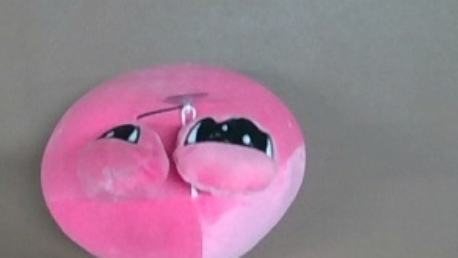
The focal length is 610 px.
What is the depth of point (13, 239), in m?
0.530
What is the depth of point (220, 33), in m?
0.482
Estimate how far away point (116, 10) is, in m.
0.481
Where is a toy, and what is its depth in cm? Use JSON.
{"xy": [171, 167], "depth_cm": 34.6}
